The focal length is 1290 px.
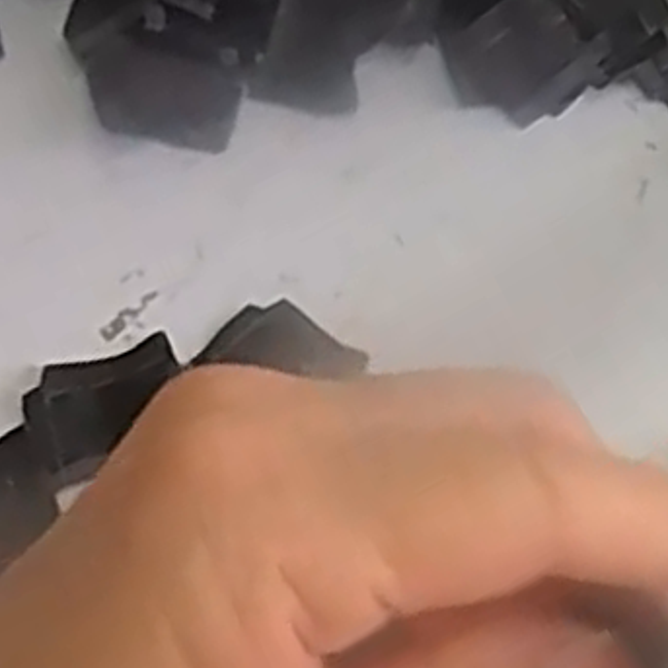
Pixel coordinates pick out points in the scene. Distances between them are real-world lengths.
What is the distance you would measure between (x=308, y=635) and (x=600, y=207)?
0.38m

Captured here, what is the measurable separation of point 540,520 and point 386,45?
0.41 meters

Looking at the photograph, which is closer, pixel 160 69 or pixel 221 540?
pixel 221 540

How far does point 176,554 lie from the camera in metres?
0.14

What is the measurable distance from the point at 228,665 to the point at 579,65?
1.393ft

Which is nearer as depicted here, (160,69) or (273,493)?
(273,493)

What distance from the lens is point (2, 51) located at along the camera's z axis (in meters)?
0.55

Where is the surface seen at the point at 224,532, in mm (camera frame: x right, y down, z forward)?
(-11, 21, 138)

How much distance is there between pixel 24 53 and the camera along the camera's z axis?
1.794 ft

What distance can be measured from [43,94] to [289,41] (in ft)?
0.34

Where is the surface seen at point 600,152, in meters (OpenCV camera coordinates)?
(0.109, -0.074, 0.518)

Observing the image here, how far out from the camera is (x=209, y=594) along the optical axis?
5.50 inches

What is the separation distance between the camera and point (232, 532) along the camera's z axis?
138 mm

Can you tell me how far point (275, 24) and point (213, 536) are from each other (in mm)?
427

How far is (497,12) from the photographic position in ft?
1.74

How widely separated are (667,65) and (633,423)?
168 mm

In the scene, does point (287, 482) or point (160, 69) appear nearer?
point (287, 482)

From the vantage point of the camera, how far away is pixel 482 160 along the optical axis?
51.4cm

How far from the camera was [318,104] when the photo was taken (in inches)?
20.79

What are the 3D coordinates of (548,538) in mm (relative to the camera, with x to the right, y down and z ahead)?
(24, 23, 147)

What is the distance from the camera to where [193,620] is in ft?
0.46
